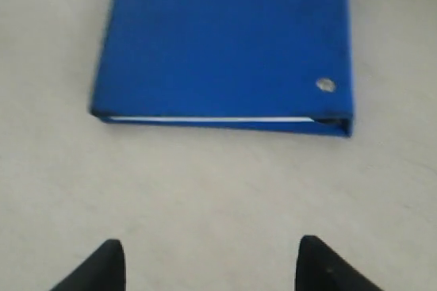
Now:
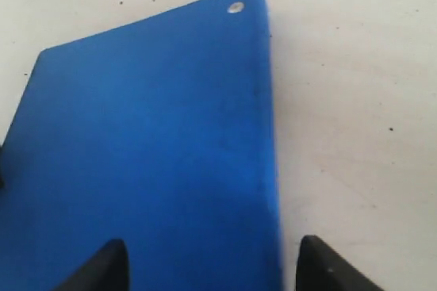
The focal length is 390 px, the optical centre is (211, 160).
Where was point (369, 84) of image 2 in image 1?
out of view
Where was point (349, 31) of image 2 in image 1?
out of view
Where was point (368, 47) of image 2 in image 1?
out of view
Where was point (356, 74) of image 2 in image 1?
out of view
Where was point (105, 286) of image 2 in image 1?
on the gripper
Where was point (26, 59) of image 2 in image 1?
out of view
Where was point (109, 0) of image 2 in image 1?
out of view
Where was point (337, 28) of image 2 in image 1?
out of view
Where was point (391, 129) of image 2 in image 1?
out of view
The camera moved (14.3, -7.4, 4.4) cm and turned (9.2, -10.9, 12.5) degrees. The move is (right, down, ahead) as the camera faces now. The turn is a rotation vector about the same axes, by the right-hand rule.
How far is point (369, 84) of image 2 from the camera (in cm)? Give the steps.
Match in image 1: out of view, so can't triangulate
Depth by eye: about 18.1 cm
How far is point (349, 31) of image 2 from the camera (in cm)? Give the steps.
Match in image 1: out of view, so can't triangulate
Depth by eye: about 20.3 cm
